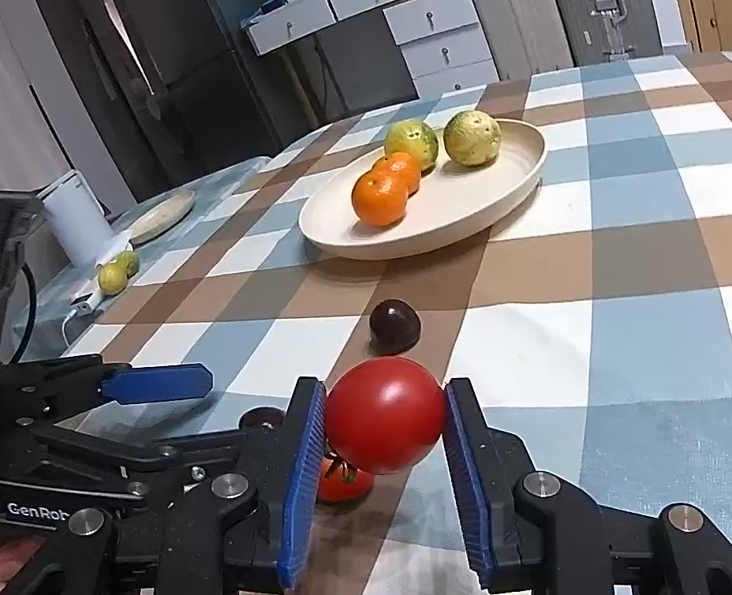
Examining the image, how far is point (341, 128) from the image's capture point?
27.80 inches

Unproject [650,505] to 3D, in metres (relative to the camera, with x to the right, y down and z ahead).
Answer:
(0.094, 0.071, 0.131)

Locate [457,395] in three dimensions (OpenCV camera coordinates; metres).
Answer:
(0.021, 0.023, 0.110)

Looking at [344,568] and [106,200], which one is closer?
[344,568]

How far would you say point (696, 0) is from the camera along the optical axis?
1.496 meters

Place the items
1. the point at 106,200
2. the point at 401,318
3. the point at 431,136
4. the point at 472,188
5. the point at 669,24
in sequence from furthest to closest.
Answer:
the point at 106,200, the point at 669,24, the point at 431,136, the point at 472,188, the point at 401,318

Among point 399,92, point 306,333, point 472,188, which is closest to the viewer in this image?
point 306,333

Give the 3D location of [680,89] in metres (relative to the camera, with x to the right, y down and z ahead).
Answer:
(0.314, -0.206, 0.377)

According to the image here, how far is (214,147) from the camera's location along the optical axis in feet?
7.812

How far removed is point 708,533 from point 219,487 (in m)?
0.083

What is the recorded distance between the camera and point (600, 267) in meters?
0.235

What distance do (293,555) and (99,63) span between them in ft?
10.194

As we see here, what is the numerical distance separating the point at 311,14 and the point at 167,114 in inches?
44.52

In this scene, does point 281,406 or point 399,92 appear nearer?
point 281,406

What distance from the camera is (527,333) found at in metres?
0.221

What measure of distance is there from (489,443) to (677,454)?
10.2 centimetres

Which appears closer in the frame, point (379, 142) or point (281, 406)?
point (281, 406)

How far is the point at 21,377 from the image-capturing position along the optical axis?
7.43 inches

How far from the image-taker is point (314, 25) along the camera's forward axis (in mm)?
1767

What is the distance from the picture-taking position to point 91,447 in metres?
0.138

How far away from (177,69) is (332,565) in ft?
8.258

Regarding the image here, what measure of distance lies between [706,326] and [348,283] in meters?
0.220

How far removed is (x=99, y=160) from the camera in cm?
288.0
